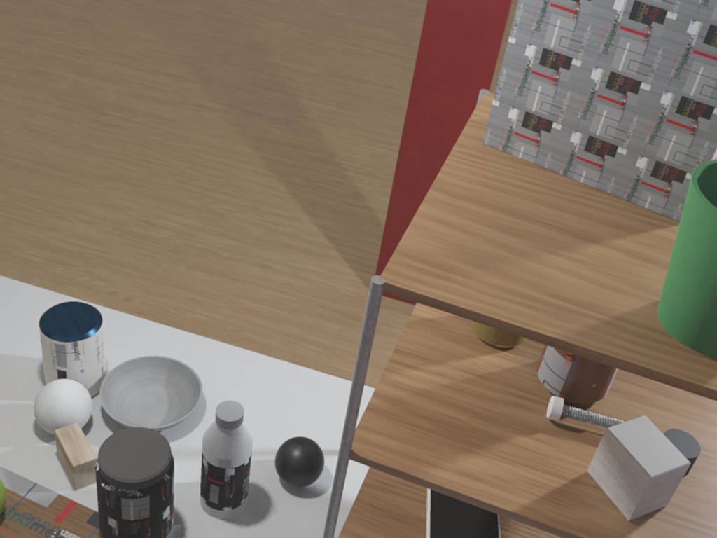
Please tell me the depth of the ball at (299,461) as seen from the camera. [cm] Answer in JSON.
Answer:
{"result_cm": 100.8}
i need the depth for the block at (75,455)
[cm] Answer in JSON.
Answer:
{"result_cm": 98.4}
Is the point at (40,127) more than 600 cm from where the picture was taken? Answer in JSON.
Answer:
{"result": false}
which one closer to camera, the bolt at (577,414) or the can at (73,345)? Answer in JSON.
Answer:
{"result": "bolt"}
